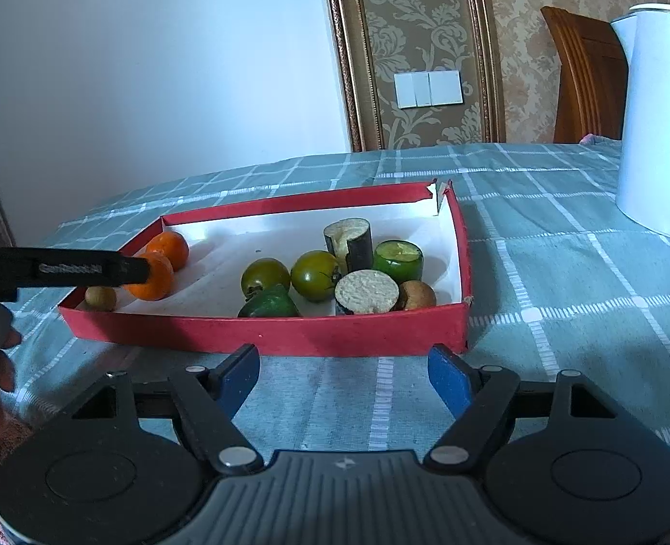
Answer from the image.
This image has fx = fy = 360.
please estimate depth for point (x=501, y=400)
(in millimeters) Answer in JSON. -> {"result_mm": 73}
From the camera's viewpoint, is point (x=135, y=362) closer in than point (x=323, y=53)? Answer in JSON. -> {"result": true}
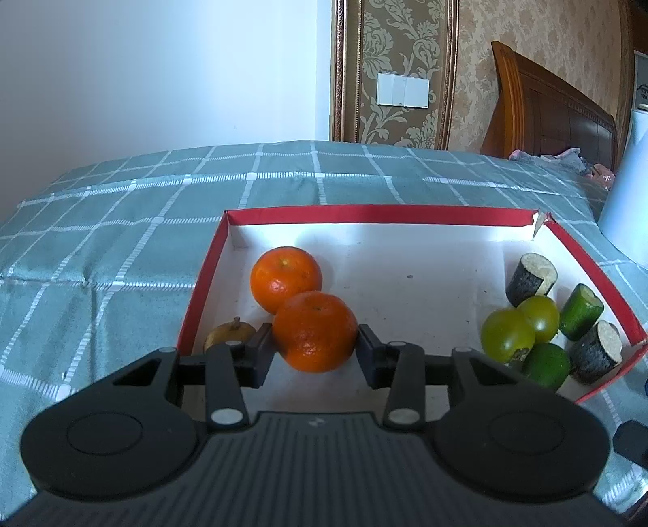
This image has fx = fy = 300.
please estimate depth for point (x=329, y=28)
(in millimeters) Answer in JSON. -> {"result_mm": 581}
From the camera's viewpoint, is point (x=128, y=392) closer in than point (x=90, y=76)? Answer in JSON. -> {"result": true}
